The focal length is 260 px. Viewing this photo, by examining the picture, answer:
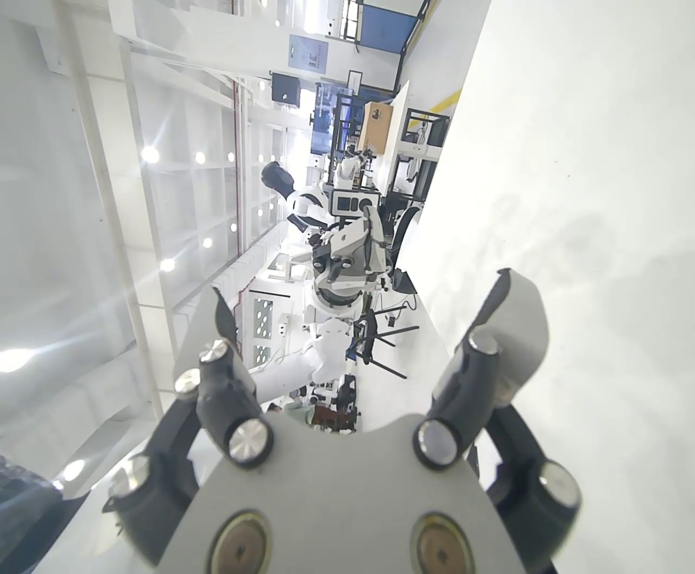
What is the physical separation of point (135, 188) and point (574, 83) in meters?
3.695

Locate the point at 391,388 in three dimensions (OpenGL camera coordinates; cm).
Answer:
(48.0, -135.1, -291.7)

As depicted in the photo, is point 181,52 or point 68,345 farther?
point 181,52

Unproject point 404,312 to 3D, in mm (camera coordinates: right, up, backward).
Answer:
(597, -422, -2758)

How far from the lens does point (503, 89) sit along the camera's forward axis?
0.366 m

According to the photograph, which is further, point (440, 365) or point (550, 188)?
point (440, 365)

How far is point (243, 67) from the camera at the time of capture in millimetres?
3479

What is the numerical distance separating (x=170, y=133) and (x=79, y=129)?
46.94 inches

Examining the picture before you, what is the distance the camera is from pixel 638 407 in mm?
160

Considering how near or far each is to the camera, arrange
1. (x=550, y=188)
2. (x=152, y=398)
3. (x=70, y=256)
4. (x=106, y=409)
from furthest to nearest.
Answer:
1. (x=152, y=398)
2. (x=106, y=409)
3. (x=70, y=256)
4. (x=550, y=188)

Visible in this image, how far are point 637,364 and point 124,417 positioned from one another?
529.5 cm

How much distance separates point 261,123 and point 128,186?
335.2 centimetres

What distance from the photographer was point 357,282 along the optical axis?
0.945 feet

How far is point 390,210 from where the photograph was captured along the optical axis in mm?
2469

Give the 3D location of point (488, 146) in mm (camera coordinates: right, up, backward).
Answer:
(212, 197, -379)

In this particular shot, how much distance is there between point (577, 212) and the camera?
222 mm

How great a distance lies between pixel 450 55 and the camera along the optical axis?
2.184m

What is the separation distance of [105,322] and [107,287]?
1.484 feet

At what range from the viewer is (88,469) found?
2882 millimetres

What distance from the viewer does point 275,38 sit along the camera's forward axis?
3.468 metres

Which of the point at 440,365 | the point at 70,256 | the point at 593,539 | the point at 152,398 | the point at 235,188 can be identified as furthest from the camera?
the point at 235,188

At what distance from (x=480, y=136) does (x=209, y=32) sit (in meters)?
4.597

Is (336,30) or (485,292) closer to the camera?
(485,292)
